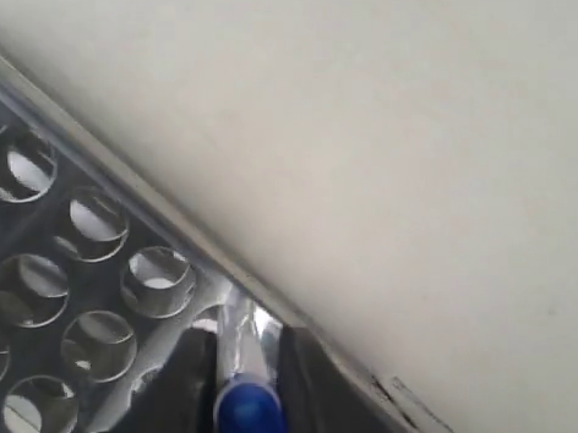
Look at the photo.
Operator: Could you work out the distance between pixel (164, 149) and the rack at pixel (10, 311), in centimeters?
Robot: ~10.7cm
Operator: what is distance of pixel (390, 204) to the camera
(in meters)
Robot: ~0.278m
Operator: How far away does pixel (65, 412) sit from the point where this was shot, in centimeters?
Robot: ~17.9cm
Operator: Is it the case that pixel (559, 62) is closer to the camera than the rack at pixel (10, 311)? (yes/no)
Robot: no
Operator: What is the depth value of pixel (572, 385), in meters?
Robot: ~0.304m
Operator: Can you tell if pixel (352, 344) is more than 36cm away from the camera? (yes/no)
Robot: no
